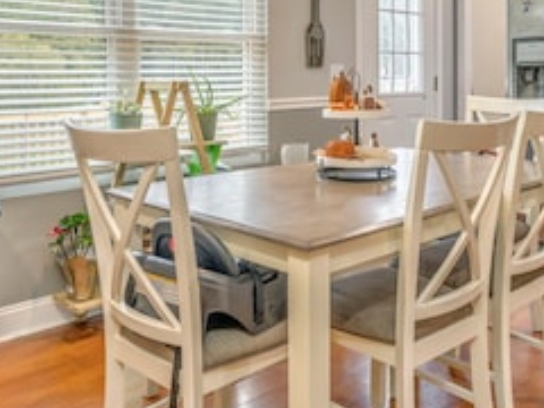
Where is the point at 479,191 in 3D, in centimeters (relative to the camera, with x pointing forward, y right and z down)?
(201, 65, -5)

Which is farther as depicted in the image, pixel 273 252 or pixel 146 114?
pixel 146 114

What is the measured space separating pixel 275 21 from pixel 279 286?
98.9 inches

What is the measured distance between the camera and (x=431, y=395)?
2.47 meters

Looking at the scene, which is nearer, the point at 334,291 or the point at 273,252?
the point at 273,252

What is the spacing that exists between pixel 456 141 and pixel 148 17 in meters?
2.18

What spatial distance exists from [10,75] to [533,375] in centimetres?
253

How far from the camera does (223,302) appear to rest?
1.67m

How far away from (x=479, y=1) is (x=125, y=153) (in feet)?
17.6

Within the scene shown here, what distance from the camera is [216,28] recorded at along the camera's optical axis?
3.62 meters

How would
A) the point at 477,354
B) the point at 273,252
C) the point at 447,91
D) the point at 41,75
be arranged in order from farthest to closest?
the point at 447,91 → the point at 41,75 → the point at 477,354 → the point at 273,252

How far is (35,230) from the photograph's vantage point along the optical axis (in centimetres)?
307

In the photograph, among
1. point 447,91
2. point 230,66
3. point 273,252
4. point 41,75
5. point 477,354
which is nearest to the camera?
point 273,252

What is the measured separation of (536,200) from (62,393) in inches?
73.4

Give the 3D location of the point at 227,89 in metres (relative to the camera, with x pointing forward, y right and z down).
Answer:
(3.76, -0.25, -0.68)

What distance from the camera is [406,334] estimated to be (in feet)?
5.66

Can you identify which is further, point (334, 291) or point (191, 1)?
point (191, 1)

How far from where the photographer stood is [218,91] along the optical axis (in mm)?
3720

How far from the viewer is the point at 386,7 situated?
4.65 m

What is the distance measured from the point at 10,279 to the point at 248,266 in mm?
1630

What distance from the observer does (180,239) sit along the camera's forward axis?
1.53 metres

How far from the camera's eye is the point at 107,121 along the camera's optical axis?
3.22 metres

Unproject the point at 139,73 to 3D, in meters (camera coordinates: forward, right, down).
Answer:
(3.33, -0.68, -0.69)
